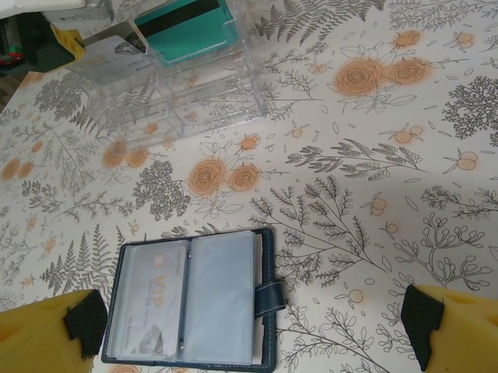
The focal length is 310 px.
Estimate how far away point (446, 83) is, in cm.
24.6
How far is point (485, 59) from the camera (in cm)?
24.2
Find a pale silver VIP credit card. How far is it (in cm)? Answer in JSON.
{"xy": [152, 273], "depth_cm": 26.8}
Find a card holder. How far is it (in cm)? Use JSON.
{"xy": [212, 333], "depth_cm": 22.4}
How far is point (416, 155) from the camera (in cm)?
23.2
